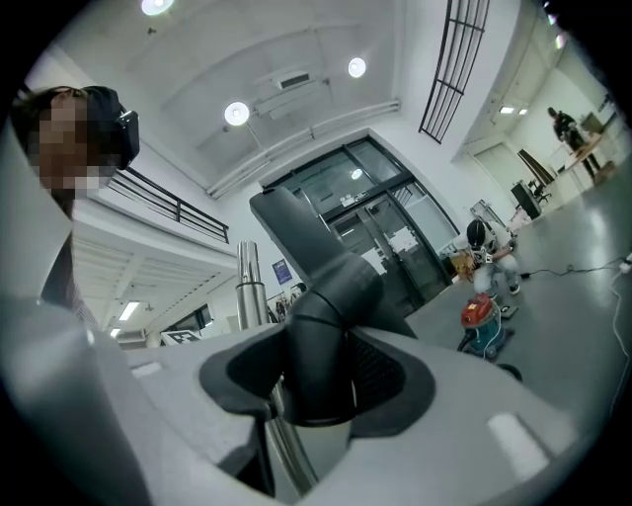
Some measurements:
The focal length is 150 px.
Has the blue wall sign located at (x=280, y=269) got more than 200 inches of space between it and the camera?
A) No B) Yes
A)
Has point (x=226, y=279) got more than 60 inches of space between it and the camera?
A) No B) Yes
B)
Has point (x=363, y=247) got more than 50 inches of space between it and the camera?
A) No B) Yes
B)
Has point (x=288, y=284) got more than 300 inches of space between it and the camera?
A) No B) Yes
A)
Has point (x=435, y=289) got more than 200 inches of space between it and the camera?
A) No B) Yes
A)
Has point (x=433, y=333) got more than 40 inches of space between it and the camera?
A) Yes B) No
A)
